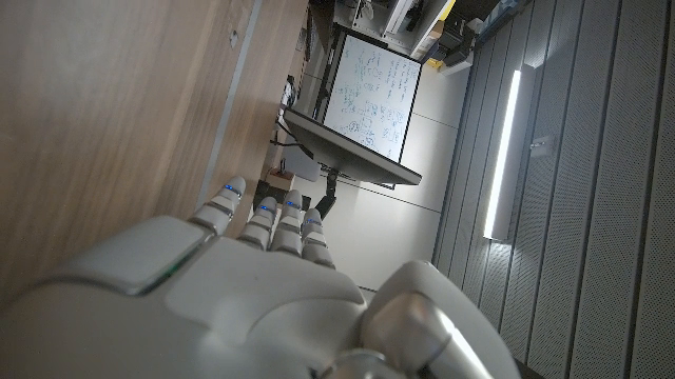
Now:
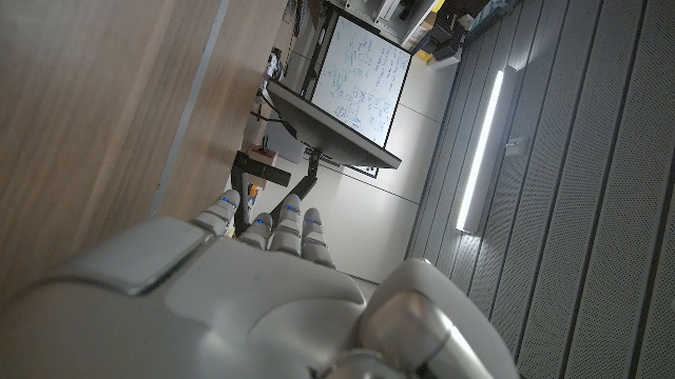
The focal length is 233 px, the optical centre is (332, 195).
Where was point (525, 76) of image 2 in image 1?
[545, 73]
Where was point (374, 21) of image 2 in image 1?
[382, 36]
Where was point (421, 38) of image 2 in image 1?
[430, 47]
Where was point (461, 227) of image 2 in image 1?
[489, 236]
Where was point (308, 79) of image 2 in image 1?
[320, 98]
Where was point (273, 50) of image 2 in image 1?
[287, 78]
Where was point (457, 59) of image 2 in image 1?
[469, 63]
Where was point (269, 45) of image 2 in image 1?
[284, 78]
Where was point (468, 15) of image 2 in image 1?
[477, 18]
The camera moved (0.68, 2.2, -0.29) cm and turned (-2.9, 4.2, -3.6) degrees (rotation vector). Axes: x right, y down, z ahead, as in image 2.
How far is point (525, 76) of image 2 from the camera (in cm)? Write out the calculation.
In image 1: (545, 73)
Lens distortion: small, but non-square pixels can throw off triangulation
Estimated depth ≈ 174.2 cm
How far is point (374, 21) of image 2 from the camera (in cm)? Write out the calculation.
In image 1: (382, 36)
Lens distortion: small, but non-square pixels can throw off triangulation
Estimated depth ≈ 225.3 cm
